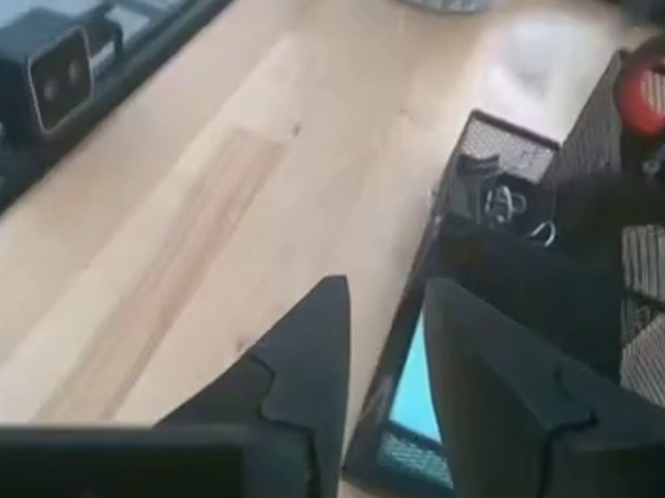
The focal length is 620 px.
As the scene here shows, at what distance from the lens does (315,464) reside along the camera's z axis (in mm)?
66

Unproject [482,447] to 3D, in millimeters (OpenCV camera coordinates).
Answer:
(19, 25, 81)

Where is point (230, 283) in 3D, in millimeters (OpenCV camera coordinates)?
(-46, 15, 279)

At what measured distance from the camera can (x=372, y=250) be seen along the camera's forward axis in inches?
12.22

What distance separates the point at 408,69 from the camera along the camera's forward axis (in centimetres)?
42.7

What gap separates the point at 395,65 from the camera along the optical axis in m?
0.427

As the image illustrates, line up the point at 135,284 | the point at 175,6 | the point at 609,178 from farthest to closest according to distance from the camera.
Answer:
the point at 175,6 → the point at 135,284 → the point at 609,178

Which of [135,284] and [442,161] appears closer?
[135,284]

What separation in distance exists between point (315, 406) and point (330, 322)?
2.1 centimetres

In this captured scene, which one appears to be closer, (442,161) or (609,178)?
(609,178)

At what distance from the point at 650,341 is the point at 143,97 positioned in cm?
28.7

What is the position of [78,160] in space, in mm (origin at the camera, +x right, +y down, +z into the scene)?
(-128, -45, 308)

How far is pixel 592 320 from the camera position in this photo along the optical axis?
0.863ft

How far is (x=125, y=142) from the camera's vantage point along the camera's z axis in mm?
323

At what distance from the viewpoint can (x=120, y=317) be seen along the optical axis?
25.5cm

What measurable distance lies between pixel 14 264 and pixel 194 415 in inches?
9.17

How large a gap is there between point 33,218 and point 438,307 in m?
0.239

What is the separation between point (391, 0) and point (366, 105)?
14.9 cm

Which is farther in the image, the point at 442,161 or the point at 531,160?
the point at 442,161

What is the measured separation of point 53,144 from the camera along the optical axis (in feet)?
0.986

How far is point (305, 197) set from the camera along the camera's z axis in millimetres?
325

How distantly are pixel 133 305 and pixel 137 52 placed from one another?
18.3cm

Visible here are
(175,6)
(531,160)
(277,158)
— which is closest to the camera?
(531,160)
